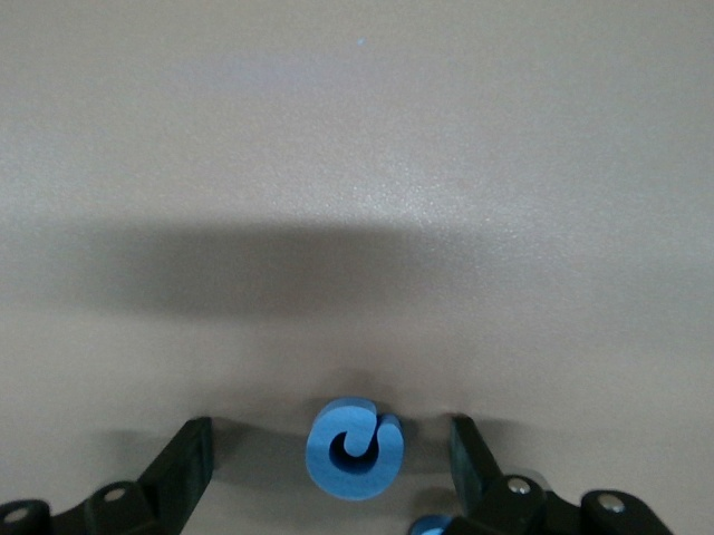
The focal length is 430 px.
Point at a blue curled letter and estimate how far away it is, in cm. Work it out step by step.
Pixel: (355, 446)
Edge pixels: (337, 496), (372, 404)
Size in the image = √((372 − 337)² + (496 − 404)²) = 98 px
Real size ≈ 3.2 cm
Distance = focal length × real size ÷ size in the image = 430 × 3.2 ÷ 98 = 14.0 cm
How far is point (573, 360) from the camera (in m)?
0.145
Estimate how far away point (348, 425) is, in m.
0.138
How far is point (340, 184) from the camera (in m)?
0.141
